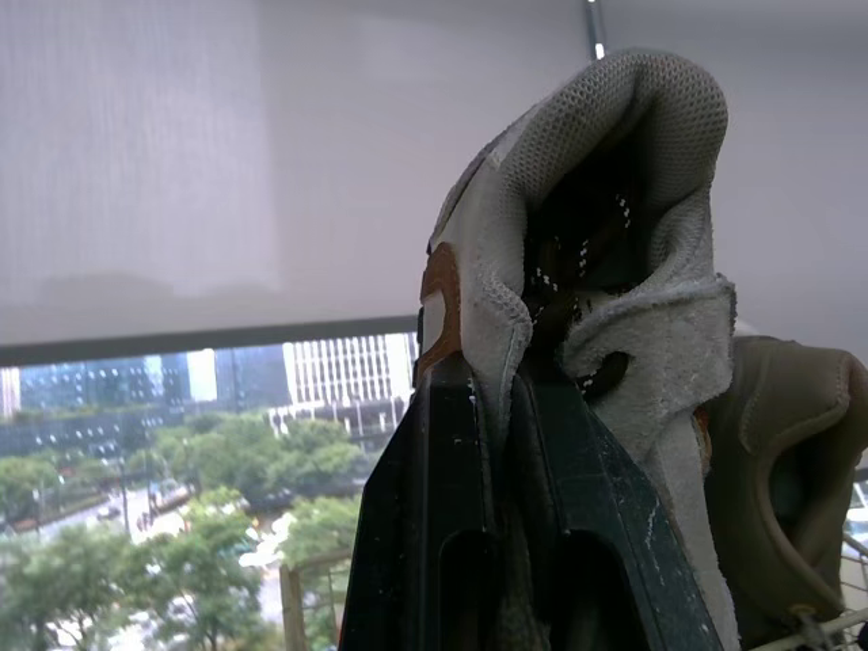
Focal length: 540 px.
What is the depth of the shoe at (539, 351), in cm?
9.6
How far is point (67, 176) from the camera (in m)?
0.733
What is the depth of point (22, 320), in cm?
69.2
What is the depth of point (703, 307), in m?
0.087
